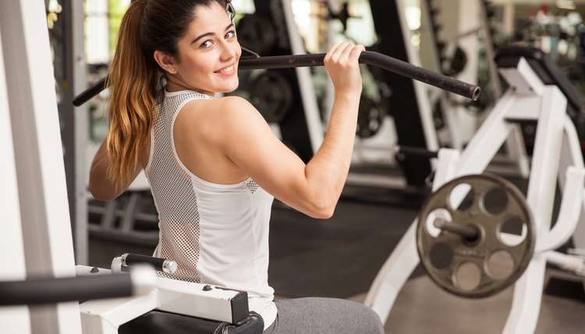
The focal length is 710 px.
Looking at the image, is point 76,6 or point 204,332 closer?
point 204,332

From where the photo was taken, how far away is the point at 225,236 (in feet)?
4.39

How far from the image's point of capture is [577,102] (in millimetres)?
2830

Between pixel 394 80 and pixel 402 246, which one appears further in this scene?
pixel 394 80

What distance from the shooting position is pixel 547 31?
8516 mm

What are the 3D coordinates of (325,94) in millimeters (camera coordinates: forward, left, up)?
(7922, -369, 804)

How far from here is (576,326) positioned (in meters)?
2.99

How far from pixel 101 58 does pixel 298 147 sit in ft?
6.30

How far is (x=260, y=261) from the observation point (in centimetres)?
138

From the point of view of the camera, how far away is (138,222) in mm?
5023

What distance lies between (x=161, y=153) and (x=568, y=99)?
2.02 metres

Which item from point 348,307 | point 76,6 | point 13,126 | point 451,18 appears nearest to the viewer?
point 13,126

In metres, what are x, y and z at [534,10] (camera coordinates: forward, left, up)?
(9.42, -3.21, 2.07)

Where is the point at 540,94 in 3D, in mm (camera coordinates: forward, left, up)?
(2727, -949, 280)

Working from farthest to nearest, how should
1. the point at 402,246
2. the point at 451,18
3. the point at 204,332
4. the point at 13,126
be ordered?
the point at 451,18 > the point at 402,246 > the point at 204,332 > the point at 13,126

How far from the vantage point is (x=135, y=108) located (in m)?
1.38

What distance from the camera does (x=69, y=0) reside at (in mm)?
3209

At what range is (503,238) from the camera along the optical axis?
254 centimetres

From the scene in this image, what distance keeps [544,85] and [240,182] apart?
184cm

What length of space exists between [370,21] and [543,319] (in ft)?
23.2

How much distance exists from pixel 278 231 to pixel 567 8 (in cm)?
600

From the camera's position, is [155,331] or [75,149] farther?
[75,149]

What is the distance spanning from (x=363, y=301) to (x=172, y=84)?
6.80ft
